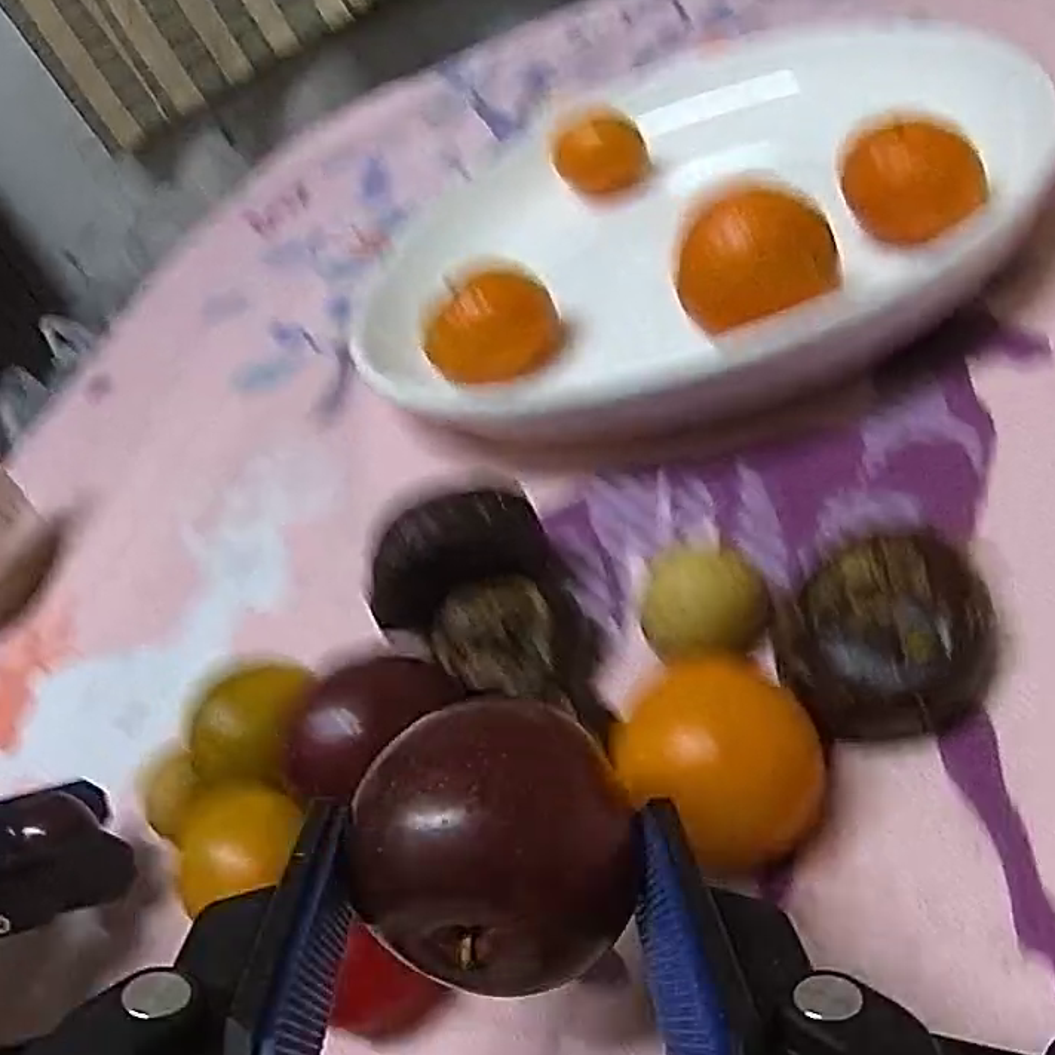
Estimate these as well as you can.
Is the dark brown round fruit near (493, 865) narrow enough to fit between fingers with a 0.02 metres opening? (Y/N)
N
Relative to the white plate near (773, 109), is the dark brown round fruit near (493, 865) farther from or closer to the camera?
Closer
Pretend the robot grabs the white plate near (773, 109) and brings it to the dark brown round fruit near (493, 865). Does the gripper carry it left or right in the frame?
Left
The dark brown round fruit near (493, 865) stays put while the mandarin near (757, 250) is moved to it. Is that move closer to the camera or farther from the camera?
Closer
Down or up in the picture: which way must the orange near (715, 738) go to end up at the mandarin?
Up
